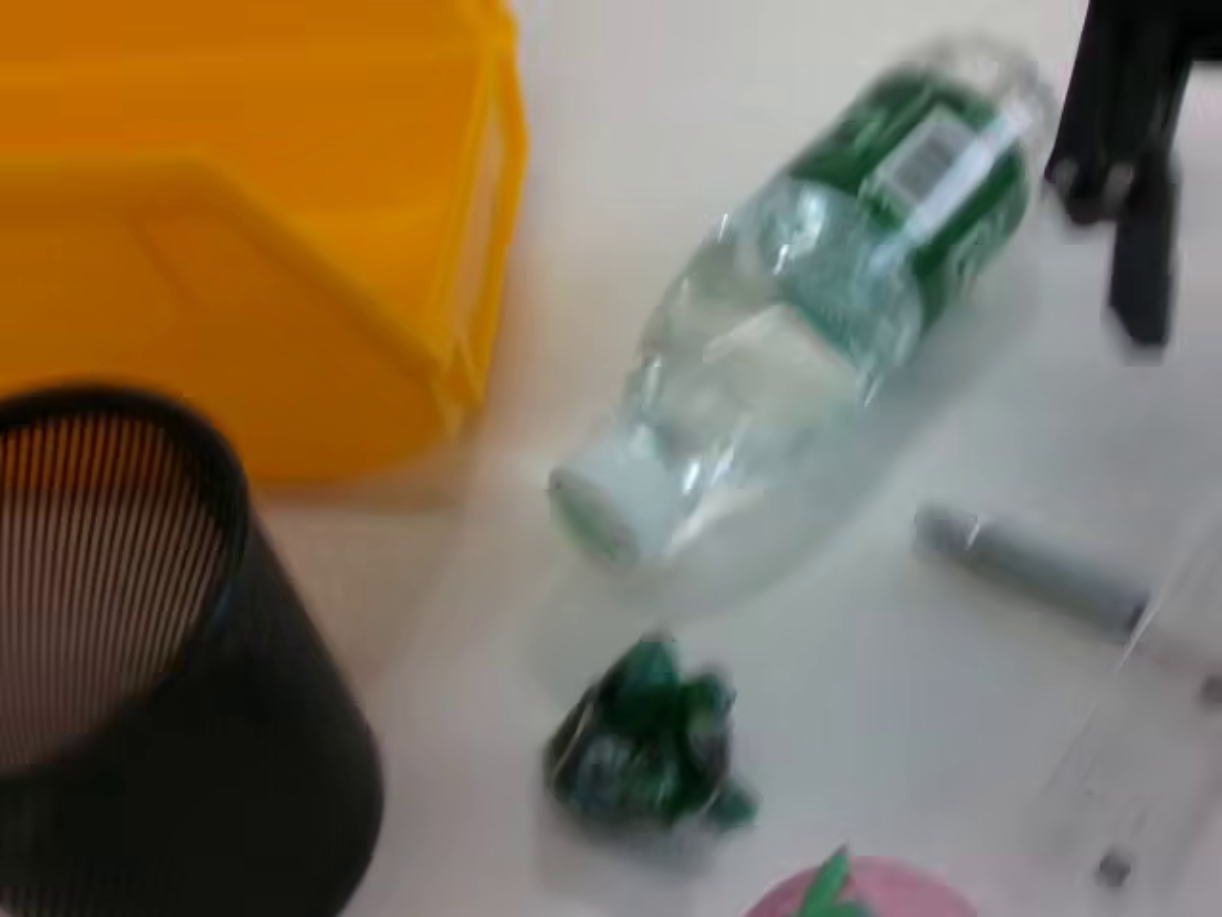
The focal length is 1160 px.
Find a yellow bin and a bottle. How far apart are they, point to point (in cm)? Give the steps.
Yellow bin: pixel (214, 134), depth ≈ 37.7 cm
Bottle: pixel (816, 287), depth ≈ 28.9 cm
Gap across the image ≈ 18.8 cm
Depth gap = 37.7 - 28.9 = 8.8 cm
Straight-line distance = sqrt(gap across the image^2 + depth gap^2) = sqrt(18.8^2 + 8.8^2) = 20.8 cm
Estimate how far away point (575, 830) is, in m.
0.265
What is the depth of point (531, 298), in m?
0.370
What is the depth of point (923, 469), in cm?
31.4
